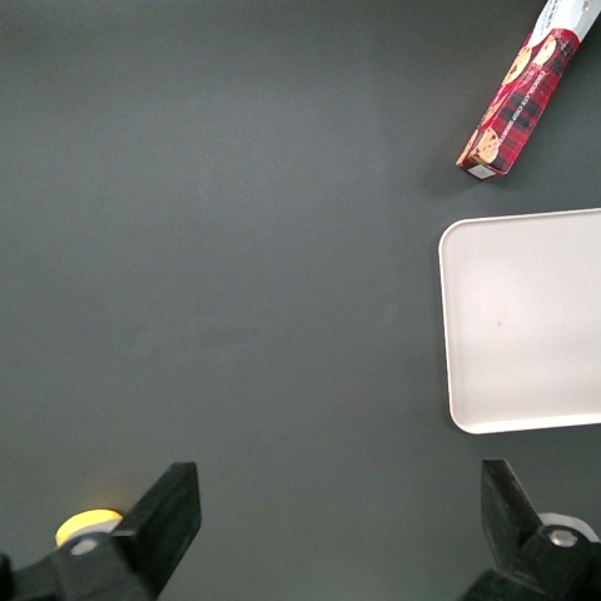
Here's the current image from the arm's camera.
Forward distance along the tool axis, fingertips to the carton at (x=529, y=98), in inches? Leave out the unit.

13.6

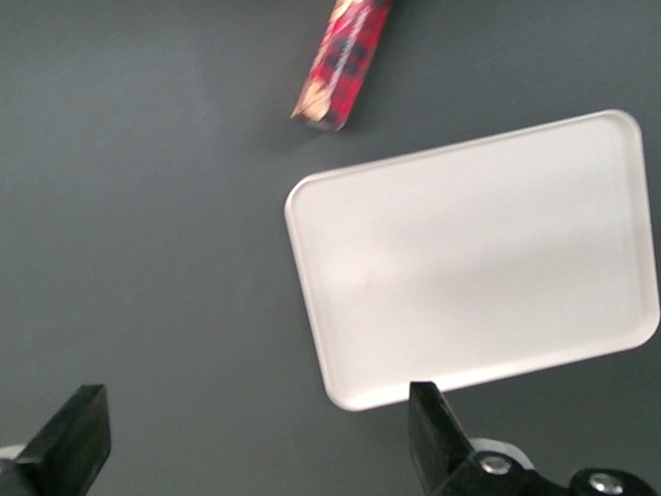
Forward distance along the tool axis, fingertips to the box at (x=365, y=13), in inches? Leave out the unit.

11.9

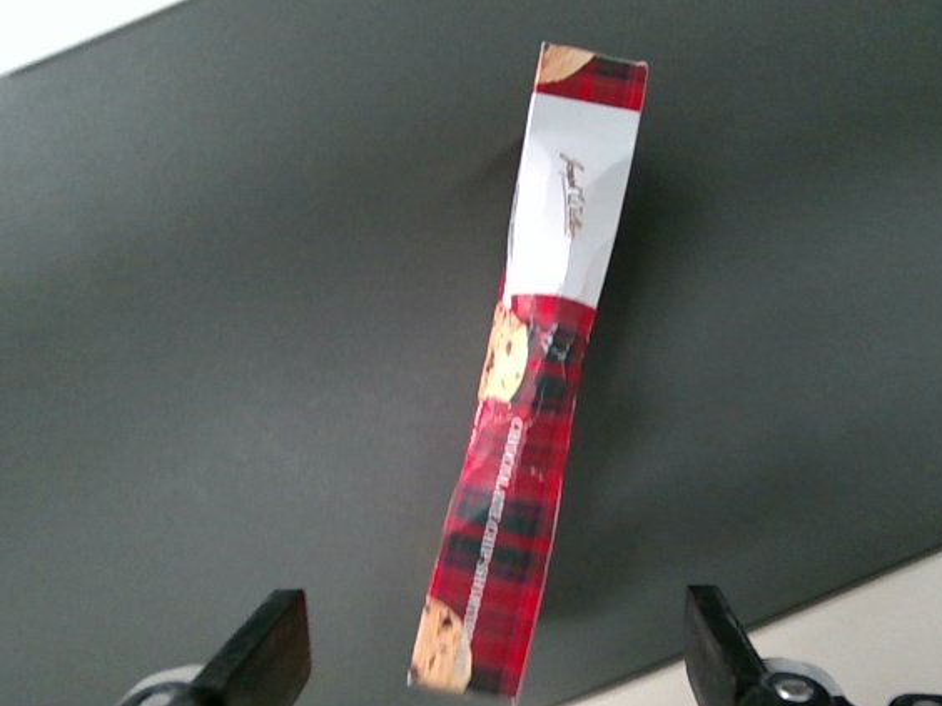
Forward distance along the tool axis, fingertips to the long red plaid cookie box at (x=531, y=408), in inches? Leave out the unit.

2.5

